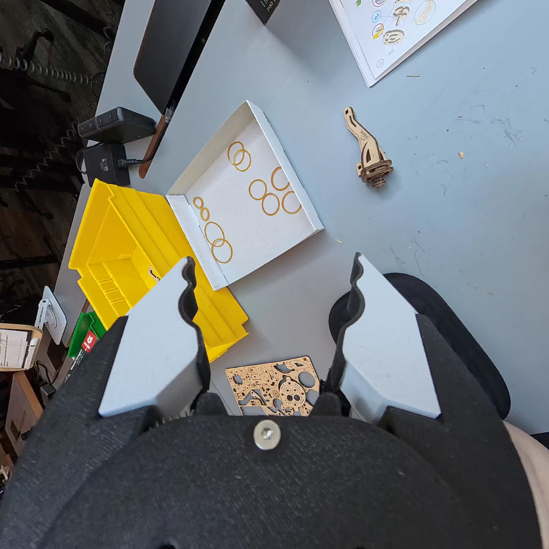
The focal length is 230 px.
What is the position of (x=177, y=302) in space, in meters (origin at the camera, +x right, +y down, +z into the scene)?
(-0.039, 0.011, 0.093)

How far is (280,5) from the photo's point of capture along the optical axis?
0.25 meters

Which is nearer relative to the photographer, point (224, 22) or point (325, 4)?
point (325, 4)

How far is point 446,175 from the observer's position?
21.5cm

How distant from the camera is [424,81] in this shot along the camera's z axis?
0.21m

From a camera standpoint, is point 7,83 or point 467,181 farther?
point 7,83

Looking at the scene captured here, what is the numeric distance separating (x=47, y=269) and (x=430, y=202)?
375.6cm

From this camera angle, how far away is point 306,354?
1.098 ft

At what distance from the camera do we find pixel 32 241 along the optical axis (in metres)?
2.62

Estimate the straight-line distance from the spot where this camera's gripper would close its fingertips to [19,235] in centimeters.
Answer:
403.4

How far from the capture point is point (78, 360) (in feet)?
1.76

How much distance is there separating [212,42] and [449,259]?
0.39 metres

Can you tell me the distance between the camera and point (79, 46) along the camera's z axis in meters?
1.54

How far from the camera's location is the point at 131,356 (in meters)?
0.07

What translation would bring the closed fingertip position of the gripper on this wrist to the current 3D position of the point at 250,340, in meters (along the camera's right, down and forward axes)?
(-0.040, 0.125, 0.230)

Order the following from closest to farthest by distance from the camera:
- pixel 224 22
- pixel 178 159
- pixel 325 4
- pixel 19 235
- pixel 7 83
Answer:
pixel 325 4, pixel 224 22, pixel 178 159, pixel 7 83, pixel 19 235

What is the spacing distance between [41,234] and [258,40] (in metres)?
3.35

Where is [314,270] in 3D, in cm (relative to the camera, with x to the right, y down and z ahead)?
(5.2, -0.5, 30.1)

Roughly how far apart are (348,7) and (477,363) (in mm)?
364

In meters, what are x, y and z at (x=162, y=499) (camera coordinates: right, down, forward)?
(-0.020, 0.041, 0.042)

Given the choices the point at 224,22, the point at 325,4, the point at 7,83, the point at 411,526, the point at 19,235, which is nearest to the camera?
the point at 411,526

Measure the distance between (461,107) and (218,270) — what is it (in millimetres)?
336

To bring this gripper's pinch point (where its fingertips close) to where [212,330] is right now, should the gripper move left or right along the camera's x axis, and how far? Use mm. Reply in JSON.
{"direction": "left", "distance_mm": 81}

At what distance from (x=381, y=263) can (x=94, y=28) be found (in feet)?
6.94

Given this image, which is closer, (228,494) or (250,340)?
(228,494)

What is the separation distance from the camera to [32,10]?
1.74 m

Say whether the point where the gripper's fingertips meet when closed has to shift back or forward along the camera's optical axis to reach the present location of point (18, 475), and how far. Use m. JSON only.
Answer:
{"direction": "back", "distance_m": 0.105}
